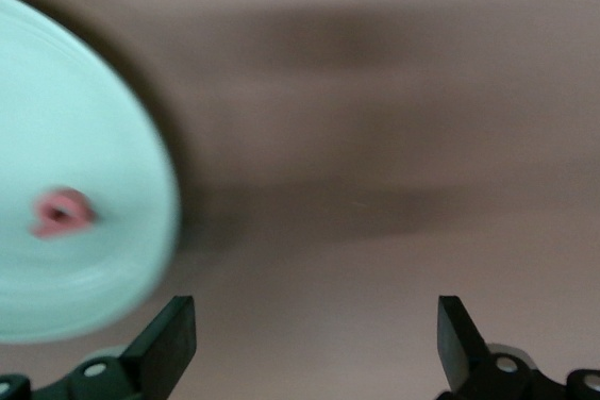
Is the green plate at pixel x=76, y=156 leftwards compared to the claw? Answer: yes
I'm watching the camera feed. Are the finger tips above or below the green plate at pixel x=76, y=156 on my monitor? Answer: below
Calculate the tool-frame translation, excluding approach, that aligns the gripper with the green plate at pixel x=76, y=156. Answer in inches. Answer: 5.1 inches left / 2.1 inches up
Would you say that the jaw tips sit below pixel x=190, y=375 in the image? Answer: no
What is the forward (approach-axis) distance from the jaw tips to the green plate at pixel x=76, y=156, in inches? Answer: 2.1 inches
